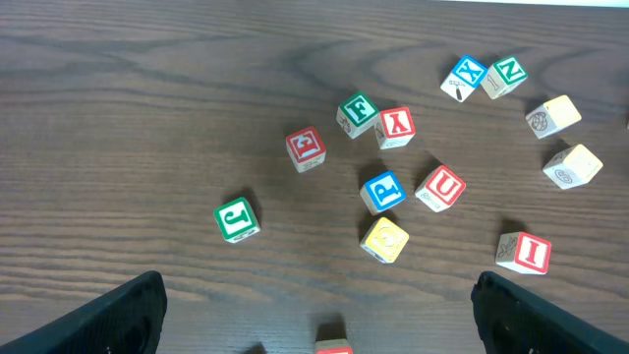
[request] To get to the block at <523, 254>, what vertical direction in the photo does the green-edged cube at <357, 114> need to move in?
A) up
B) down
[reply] B
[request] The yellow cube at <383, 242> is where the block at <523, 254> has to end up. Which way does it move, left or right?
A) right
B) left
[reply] B
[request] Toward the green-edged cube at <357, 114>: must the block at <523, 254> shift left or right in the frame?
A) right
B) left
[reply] B
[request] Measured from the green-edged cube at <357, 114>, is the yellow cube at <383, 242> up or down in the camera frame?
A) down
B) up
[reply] A
